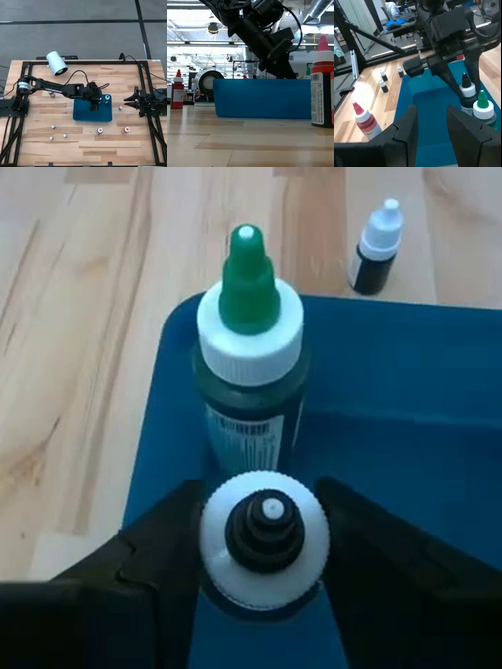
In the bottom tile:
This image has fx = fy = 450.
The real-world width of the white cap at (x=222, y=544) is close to 0.025 meters.
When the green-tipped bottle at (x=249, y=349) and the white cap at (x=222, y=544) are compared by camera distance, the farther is the green-tipped bottle.
